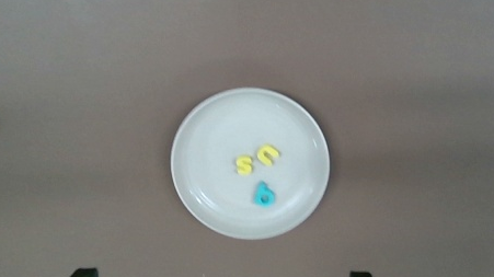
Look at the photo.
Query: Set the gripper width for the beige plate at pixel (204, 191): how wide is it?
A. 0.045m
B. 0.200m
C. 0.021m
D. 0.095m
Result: B
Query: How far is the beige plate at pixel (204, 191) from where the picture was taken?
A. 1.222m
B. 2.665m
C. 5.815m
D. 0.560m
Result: D
